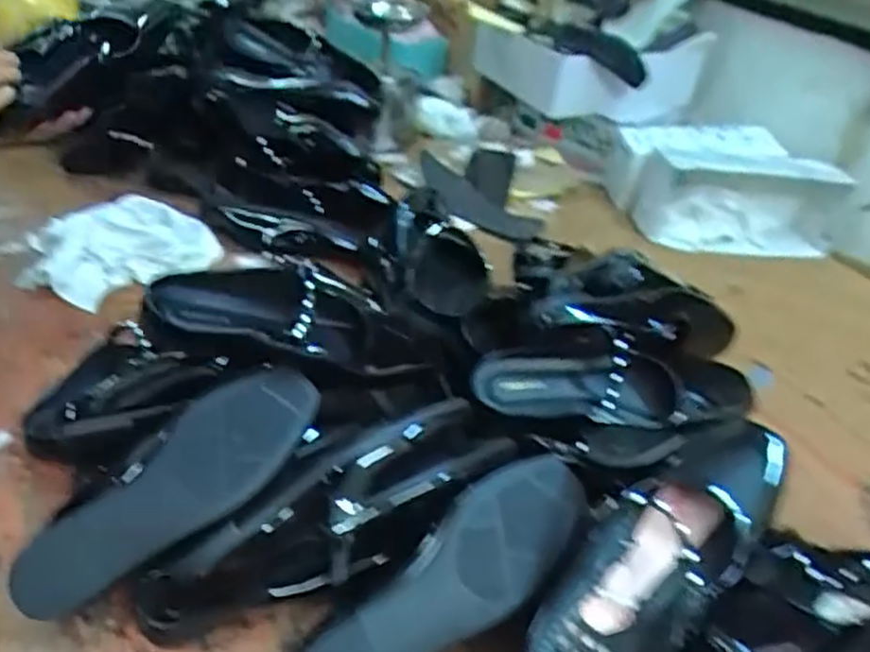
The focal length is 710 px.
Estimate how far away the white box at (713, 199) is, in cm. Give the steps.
Edges: (603, 170), (855, 186)
Real span ≈ 39.7 cm
Apparent span = √((855 − 603)² + (186 − 170)²) = 253 px
Depth = focal length × real span ÷ apparent span = 710 × 39.7 ÷ 253 = 111.4 cm
